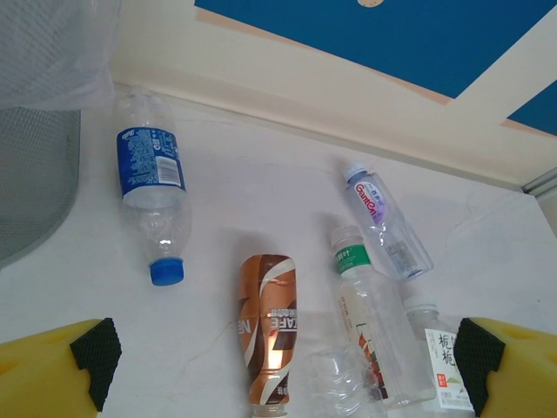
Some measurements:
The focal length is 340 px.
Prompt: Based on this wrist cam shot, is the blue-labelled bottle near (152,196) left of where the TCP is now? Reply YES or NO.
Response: YES

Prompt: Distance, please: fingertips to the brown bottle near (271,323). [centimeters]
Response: ~23.6 centimeters

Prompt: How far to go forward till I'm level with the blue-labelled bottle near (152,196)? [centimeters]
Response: ~24.5 centimeters

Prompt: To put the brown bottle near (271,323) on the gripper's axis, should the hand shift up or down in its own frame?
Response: down

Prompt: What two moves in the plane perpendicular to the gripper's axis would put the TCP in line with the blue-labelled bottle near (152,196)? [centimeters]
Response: 13.1 centimeters to the left and 6.6 centimeters down

